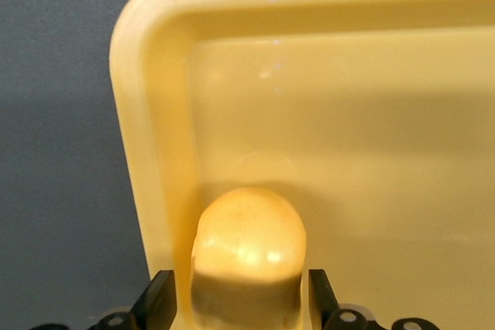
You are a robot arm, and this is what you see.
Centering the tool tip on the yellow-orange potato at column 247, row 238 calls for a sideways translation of 4mm to the right.
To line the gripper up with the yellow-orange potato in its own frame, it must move 37mm up.
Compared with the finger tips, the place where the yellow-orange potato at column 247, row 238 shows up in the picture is higher.
